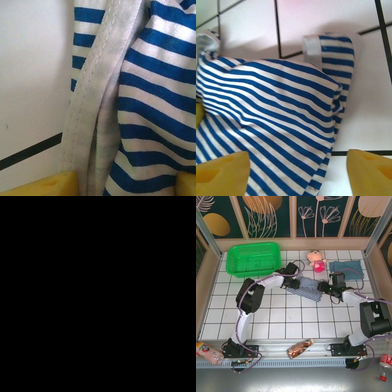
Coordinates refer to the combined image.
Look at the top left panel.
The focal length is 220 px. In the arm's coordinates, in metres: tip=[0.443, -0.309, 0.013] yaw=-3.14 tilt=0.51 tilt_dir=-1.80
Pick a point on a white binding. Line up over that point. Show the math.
White binding: pixel (91, 106)
Spot straight below the gripper: (126, 183)
Gap right in the picture ≈ -0.015 m
Gap up in the picture ≈ 0.032 m
Picture right, in the arm's axes = (cos(yaw), sin(yaw)) = (cos(-3.14), sin(-3.14)) = (-1.000, -0.002)
Picture up, in the arm's axes = (-sin(yaw), cos(yaw)) = (0.002, -1.000)
Move = gap right · picture right + gap up · picture up = -0.015 · (-1.000, -0.002) + 0.032 · (0.002, -1.000) = (0.015, -0.032) m
Target = tip + move = (0.443, -0.309) + (0.015, -0.032) = (0.458, -0.341) m
Length of the move = √(0.015² + (-0.032)²) = 0.035 m
Already lined up (within 0.02 m)? 0.035 ≥ 0.02, so no
